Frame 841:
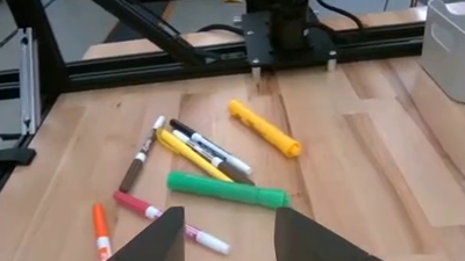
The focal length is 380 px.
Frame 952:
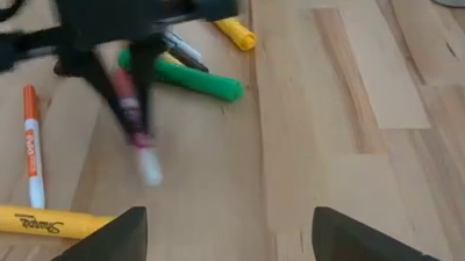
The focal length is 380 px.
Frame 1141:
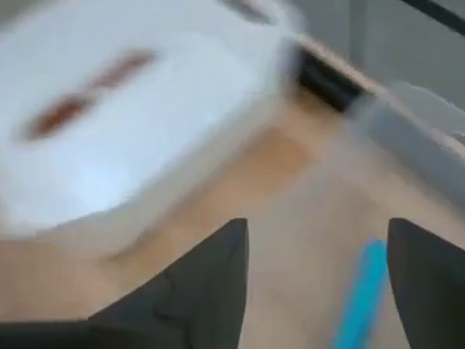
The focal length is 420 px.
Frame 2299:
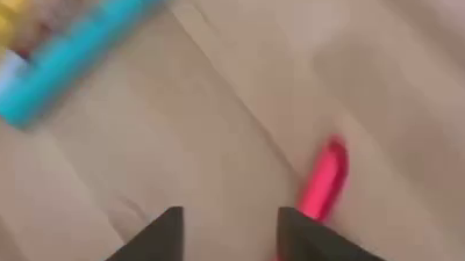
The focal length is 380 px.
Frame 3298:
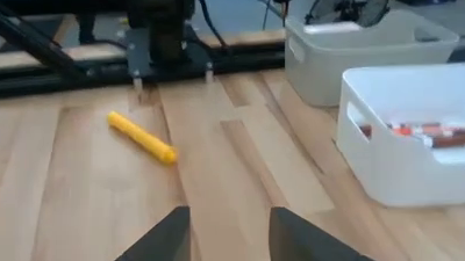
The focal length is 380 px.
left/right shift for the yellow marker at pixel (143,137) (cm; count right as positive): -7
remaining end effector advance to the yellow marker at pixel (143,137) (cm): 31
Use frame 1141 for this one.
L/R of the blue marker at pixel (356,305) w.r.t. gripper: right
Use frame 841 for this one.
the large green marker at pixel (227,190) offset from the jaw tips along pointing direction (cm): 23
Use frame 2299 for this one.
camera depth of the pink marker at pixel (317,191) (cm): 19
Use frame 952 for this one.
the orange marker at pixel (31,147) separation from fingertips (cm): 24
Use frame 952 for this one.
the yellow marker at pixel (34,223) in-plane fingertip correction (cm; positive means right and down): (-12, 7)
